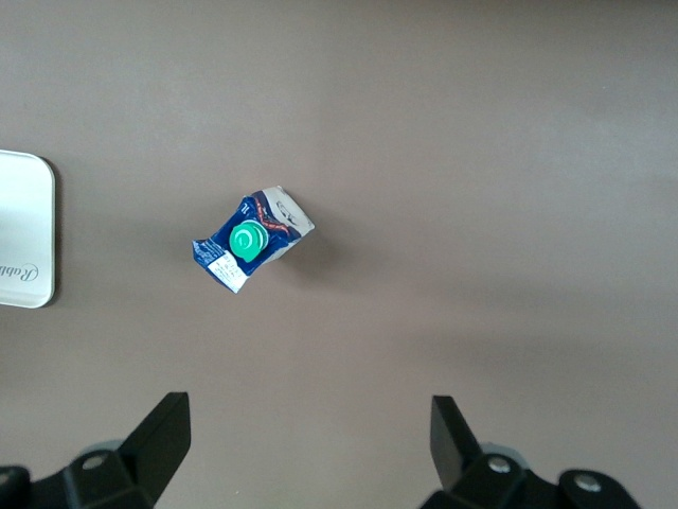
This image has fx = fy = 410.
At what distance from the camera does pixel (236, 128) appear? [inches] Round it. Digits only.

22

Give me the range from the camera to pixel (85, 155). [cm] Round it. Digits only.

56

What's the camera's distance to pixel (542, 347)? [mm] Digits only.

585

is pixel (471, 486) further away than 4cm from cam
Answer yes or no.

yes

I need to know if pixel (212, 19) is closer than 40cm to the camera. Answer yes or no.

no

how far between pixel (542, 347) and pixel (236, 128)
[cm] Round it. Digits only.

53

